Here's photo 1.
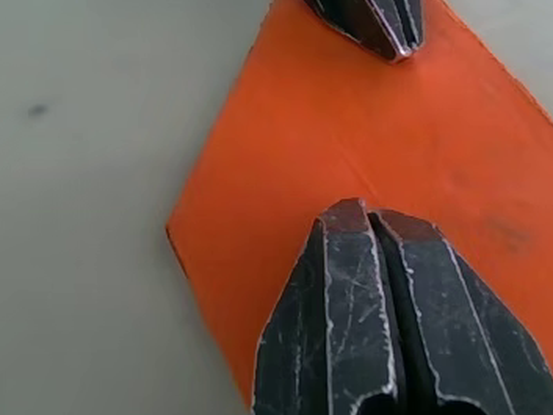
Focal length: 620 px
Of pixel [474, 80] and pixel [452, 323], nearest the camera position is pixel [452, 323].
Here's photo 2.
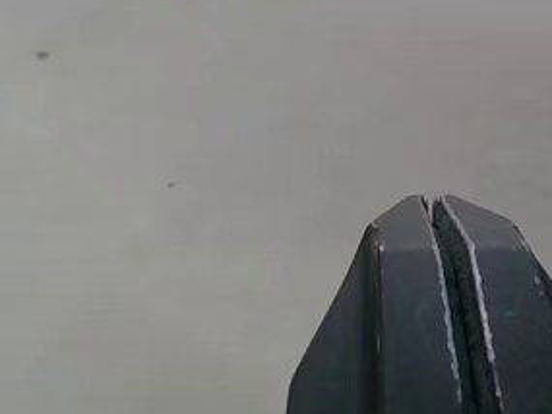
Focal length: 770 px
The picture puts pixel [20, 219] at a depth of 8 inches.
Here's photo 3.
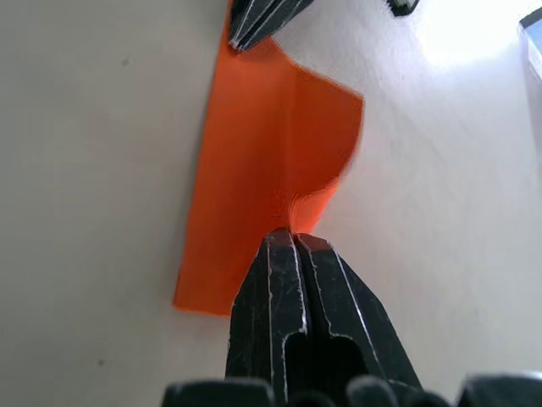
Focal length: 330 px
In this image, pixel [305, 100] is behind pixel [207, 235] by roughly 2 inches.
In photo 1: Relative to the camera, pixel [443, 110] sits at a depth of 5 inches.
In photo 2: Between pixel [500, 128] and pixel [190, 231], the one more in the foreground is pixel [190, 231].
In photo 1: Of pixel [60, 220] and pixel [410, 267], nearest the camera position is pixel [410, 267].
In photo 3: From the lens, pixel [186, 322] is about 4 inches away.
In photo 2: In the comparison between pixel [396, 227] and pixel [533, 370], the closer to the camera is pixel [533, 370].
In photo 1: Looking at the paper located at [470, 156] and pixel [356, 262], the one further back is the paper located at [470, 156].
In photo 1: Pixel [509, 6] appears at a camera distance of 5 inches.
